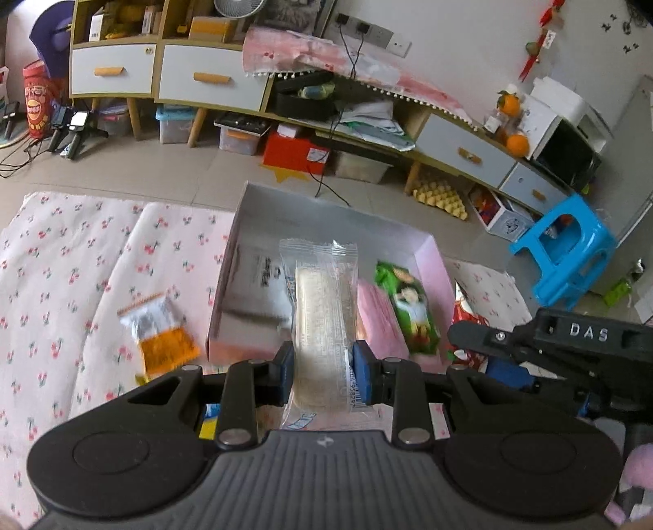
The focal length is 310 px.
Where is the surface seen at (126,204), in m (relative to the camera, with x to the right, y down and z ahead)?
(-0.235, -0.087, 0.300)

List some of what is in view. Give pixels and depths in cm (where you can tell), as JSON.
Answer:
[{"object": "clear-wrapped wafer bar", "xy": [320, 322]}, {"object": "cherry cloth", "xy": [61, 265]}, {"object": "green packet", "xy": [410, 312], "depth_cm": 28.1}, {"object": "pink box", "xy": [229, 261]}, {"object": "orange packet", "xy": [163, 334], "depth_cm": 22.0}, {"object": "pink packet", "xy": [376, 314], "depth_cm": 25.3}]

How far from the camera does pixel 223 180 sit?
909mm

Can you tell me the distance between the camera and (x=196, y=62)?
70.1 cm

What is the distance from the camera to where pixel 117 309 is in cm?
22.6

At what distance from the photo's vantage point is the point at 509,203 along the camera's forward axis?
120.1 centimetres

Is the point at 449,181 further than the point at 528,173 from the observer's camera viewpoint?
Yes

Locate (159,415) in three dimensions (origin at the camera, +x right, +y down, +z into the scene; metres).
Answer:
(-0.041, 0.034, 0.062)

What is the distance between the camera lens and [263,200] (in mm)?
332

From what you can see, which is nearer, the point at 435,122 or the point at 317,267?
the point at 317,267

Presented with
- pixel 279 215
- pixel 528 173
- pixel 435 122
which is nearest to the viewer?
pixel 279 215

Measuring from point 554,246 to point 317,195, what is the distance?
1.253 metres

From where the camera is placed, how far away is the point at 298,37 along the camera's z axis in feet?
2.478

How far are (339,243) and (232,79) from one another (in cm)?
75.1

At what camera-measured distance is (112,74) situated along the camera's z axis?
0.653 meters

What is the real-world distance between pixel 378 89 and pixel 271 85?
0.342 meters

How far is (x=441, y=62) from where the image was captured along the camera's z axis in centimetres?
95.2

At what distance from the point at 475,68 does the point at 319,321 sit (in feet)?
4.522
